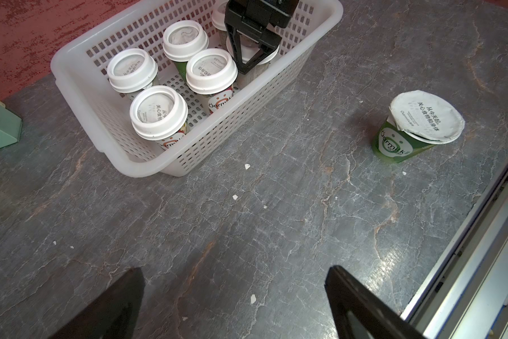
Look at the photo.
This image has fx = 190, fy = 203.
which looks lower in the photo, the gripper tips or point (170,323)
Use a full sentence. In the photo, point (170,323) appears lower than the gripper tips.
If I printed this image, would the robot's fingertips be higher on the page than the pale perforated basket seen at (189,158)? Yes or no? No.
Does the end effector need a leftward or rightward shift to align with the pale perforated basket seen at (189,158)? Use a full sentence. With respect to the fingers, the pale perforated basket seen at (189,158) is located on the left.
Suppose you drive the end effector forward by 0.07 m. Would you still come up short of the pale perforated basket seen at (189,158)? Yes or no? yes
